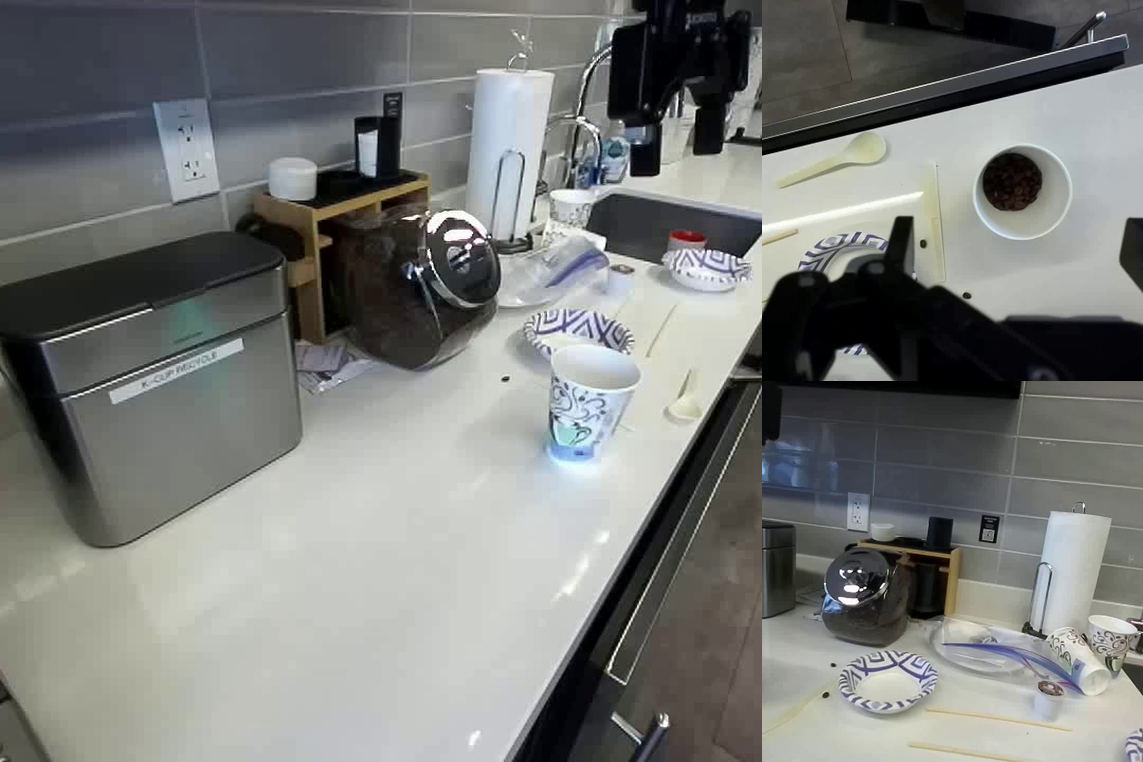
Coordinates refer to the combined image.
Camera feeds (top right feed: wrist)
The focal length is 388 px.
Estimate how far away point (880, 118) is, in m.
0.53
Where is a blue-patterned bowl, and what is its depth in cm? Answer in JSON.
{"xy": [835, 249], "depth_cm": 45.3}
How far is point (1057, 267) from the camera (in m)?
0.47
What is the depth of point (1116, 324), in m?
0.10
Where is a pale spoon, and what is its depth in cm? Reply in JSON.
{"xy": [851, 154], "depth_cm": 47.2}
